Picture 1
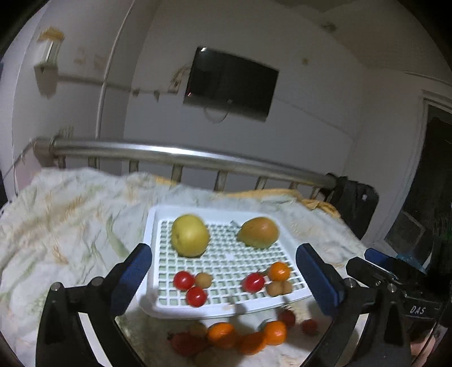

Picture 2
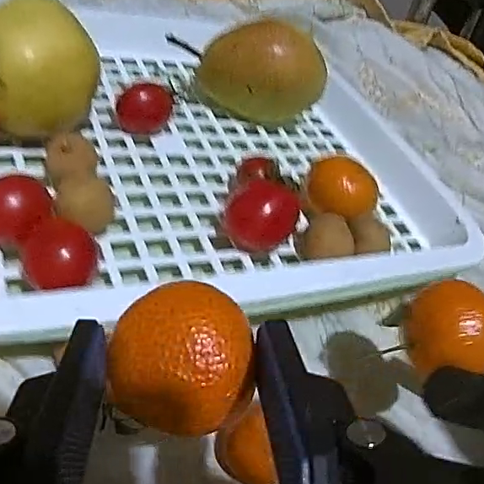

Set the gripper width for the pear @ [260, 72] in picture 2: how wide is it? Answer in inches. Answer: 3 inches
